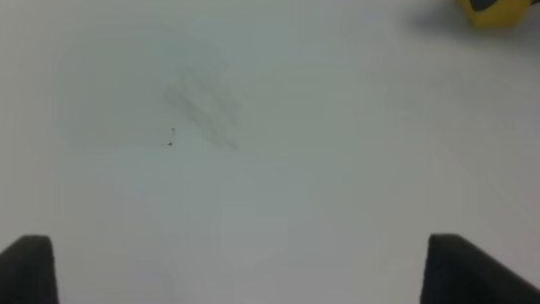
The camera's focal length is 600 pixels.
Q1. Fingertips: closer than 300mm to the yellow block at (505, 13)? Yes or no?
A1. no

